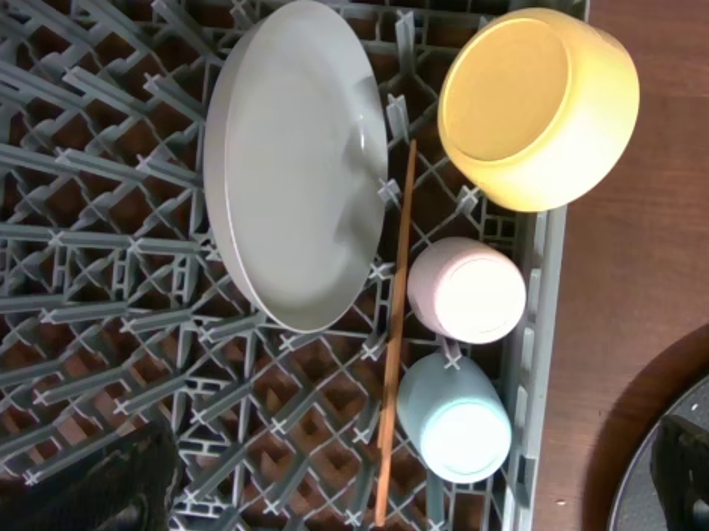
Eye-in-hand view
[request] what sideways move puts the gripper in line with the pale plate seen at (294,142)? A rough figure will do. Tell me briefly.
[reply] Estimate: 3in to the left.
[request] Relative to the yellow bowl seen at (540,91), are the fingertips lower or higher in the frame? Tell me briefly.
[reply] The fingertips are lower in the frame.
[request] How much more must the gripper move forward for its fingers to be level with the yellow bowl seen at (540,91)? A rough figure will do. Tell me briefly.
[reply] Approx. 8in.
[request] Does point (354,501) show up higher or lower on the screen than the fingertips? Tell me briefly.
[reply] Point (354,501) is lower in the 2D image.
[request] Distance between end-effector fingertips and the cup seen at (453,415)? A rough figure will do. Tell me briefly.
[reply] roughly 8in
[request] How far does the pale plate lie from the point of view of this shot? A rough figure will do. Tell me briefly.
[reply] Somewhere near 11in.
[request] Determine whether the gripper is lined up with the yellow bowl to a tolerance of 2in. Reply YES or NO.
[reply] NO
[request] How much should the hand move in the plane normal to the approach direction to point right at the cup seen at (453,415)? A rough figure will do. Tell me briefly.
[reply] Go 1in to the right and 5in down.
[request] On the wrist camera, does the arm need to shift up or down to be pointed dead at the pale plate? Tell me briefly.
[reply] It's up.
